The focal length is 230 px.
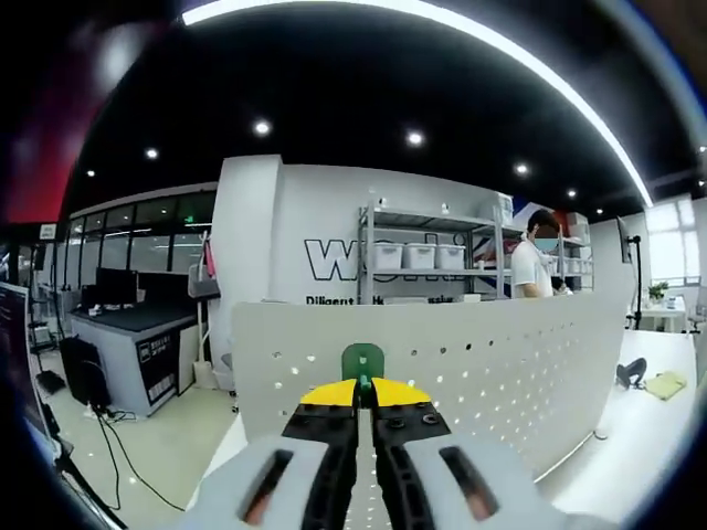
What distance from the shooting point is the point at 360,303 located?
8.445 feet

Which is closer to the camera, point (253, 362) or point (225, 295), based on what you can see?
point (253, 362)

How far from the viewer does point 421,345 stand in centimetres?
16.9

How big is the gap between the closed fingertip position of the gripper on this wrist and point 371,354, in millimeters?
10

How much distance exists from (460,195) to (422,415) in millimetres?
3375

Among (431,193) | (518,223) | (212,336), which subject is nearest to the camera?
(212,336)

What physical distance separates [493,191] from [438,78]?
7.309 ft

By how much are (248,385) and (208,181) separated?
12.238ft

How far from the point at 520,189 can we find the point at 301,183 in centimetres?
362.5

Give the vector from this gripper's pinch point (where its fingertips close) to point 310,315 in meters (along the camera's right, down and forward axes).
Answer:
(-0.031, -0.019, 0.034)

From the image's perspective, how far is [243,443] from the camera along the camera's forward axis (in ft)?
1.26

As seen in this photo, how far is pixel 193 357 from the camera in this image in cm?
182.6

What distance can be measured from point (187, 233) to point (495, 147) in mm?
4447

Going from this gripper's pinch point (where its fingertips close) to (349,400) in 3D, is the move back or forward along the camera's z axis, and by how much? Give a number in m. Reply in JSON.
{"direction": "back", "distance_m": 0.037}

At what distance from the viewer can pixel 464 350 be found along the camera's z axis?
0.572ft

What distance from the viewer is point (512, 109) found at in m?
1.68

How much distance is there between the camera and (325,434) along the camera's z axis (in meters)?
0.06

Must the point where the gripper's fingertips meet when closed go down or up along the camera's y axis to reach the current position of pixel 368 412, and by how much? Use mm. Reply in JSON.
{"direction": "down", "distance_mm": 62}

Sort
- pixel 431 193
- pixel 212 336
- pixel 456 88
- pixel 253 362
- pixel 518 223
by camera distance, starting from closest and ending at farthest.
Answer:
pixel 253 362 < pixel 456 88 < pixel 212 336 < pixel 431 193 < pixel 518 223

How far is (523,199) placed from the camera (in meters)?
3.26

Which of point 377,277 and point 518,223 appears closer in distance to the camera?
point 377,277

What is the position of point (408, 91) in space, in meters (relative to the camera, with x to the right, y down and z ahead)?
(0.475, -1.750, 1.745)

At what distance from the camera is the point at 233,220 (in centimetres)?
216.6

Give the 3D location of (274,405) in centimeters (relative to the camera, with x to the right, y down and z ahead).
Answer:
(-6.6, 10.5, 15.1)

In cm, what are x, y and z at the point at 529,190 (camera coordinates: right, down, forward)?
(308.7, -145.2, 321.9)

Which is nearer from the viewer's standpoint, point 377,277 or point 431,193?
point 377,277

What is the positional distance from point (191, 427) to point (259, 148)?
3.11 m
